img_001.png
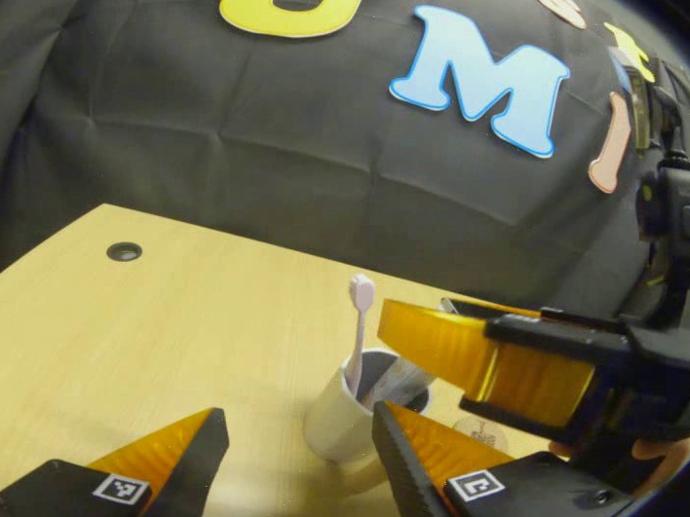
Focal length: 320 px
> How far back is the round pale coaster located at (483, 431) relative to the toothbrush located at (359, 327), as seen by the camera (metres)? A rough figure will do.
0.13 m farther.
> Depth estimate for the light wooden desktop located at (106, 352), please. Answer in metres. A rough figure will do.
About 0.26 m.
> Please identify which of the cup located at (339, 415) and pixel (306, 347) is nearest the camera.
The cup located at (339, 415) is nearer the lens.
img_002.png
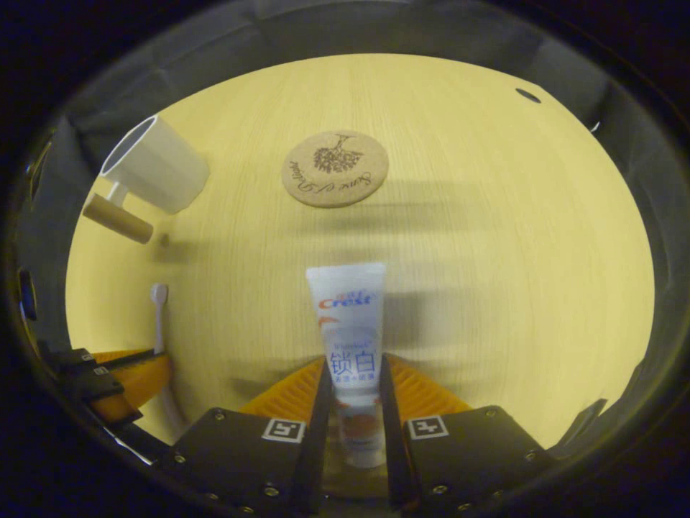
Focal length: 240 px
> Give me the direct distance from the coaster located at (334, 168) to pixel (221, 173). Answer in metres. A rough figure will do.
roughly 0.12 m
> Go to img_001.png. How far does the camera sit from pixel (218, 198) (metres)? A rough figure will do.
Maybe 0.63 m.
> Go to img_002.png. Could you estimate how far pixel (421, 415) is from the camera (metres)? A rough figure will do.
0.07 m from the camera.
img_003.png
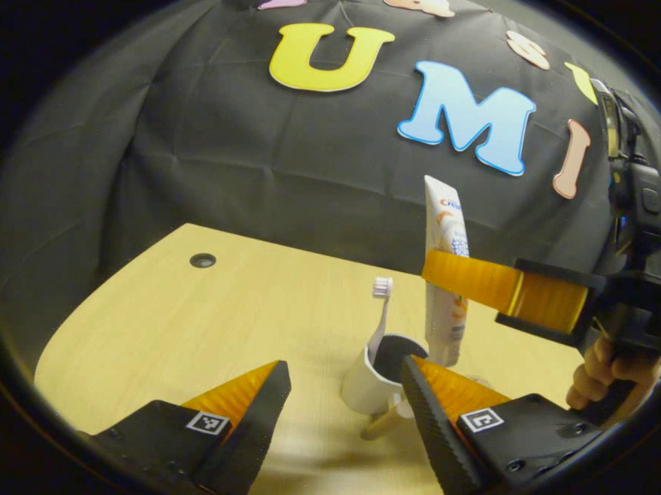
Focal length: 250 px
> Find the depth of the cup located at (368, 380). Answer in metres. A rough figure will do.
Somewhere near 0.22 m.
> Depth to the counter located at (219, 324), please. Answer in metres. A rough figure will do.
0.35 m, roughly.
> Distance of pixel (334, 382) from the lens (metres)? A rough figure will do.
Around 0.30 m.
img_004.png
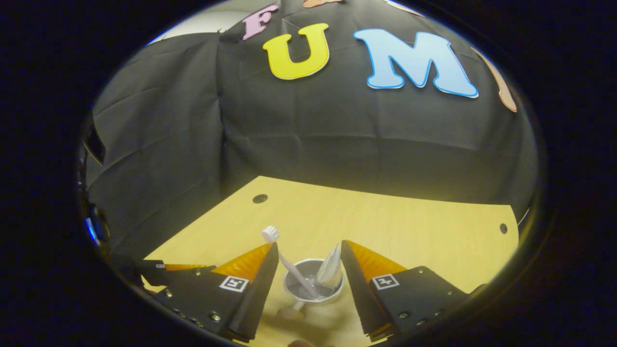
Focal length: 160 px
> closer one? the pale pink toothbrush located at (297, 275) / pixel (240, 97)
That's the pale pink toothbrush located at (297, 275).
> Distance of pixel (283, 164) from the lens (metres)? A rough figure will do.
Roughly 0.70 m.
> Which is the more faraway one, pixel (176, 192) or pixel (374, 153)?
My answer is pixel (176, 192).
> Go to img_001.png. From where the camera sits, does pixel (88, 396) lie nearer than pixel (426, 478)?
no
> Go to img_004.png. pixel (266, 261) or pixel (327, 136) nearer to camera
Pixel (266, 261) is in front.
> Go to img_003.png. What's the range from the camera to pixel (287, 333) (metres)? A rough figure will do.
0.38 m, roughly.
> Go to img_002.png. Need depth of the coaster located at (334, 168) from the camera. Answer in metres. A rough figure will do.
Around 0.19 m.
